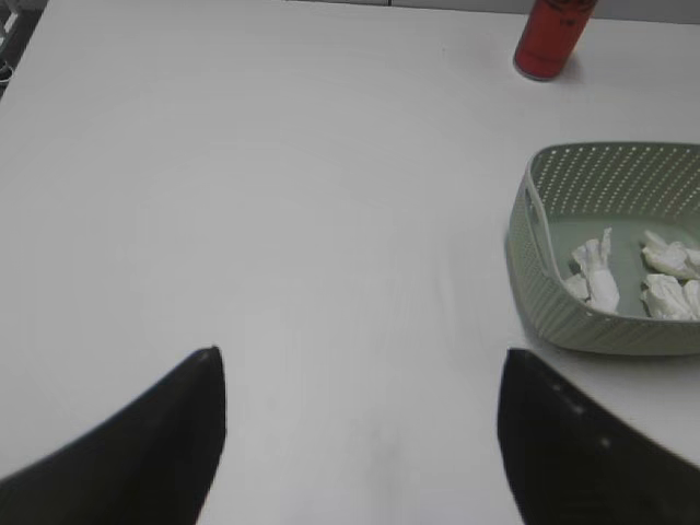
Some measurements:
Q1. How far is point (118, 373) located from point (381, 374)?
[1] 19.1 cm [2] 9.3 cm [3] 13.4 cm [4] 27.3 cm
A1. 1

Q2. Which object has the greater depth, point (362, 98) or point (451, 443)?
[1] point (362, 98) [2] point (451, 443)
A2. 1

Q3. Is point (59, 360) nearer than 20 cm to the camera or not?
[1] No [2] Yes
A3. 1

Q4. Check the photo: how much farther is point (207, 159) than point (571, 146)?
[1] 4.2 cm [2] 9.1 cm
A4. 2

Q5. depth of point (381, 374)
[1] 39.9 cm [2] 108.7 cm [3] 65.8 cm [4] 24.1 cm
A5. 1

Q6. What's the 3D distance point (362, 98) to point (59, 360)?
[1] 60.2 cm [2] 35.5 cm
A6. 2

